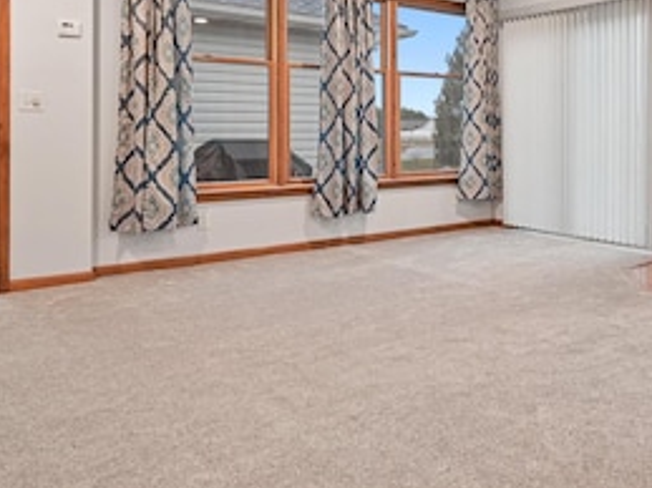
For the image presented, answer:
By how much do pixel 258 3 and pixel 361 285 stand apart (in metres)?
2.57

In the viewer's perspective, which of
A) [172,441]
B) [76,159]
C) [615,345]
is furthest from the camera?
[76,159]

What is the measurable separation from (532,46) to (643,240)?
2140 millimetres

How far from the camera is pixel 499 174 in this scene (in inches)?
255

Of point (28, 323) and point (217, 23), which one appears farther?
point (217, 23)

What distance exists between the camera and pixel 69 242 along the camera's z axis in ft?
16.1

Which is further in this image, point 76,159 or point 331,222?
point 331,222

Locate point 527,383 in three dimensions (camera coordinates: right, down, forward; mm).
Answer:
(762, 527, 2572)

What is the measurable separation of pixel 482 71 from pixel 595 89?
1.24 metres

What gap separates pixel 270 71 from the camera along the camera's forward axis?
5570mm

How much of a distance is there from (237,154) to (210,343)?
8.43 feet

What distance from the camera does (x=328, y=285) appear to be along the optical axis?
14.6 ft

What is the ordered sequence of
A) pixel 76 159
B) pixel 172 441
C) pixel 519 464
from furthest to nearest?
pixel 76 159, pixel 172 441, pixel 519 464

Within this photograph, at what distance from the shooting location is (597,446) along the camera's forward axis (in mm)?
2039

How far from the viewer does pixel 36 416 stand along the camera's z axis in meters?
2.75

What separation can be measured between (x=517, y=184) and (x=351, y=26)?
7.22 ft

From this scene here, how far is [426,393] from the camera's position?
8.46ft

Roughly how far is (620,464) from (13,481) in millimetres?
1677

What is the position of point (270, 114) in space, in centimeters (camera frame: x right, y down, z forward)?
(-41, -105, 565)

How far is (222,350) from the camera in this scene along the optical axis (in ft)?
10.8

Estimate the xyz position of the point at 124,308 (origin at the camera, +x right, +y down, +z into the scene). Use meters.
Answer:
(-1.01, 0.30, 4.21)

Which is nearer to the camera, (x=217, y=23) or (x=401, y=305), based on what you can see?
(x=401, y=305)

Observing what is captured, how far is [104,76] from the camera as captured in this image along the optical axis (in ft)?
16.2
